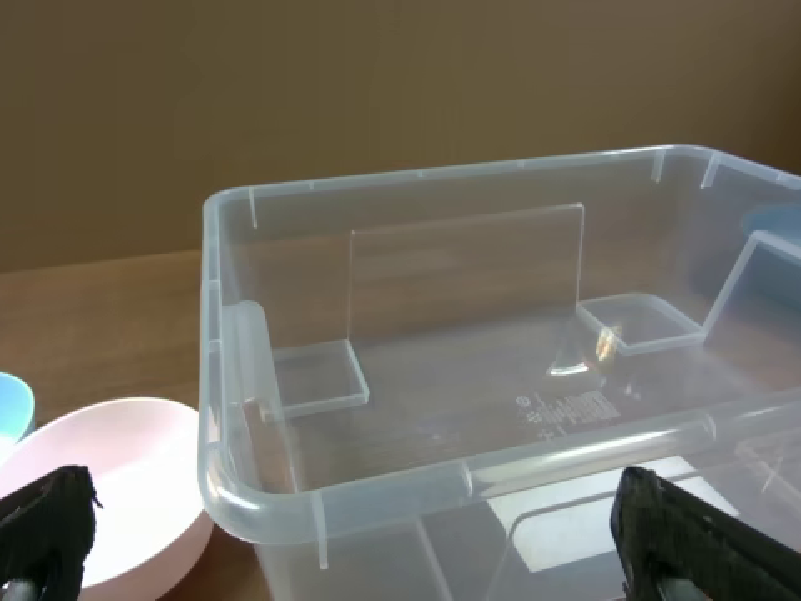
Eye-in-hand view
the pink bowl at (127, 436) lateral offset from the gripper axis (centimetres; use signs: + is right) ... -13
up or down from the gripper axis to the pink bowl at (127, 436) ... down
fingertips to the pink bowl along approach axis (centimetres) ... 17
